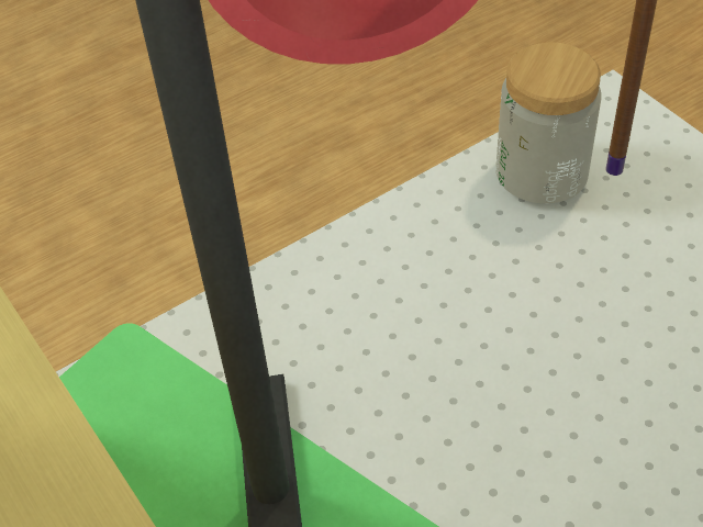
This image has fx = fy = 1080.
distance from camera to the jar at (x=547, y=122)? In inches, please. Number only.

28.3

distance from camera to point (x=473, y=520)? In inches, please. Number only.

24.4

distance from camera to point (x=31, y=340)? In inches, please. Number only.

16.1

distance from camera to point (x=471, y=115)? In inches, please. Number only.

69.5

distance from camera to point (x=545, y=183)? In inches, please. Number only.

29.9

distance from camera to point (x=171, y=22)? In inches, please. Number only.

14.4

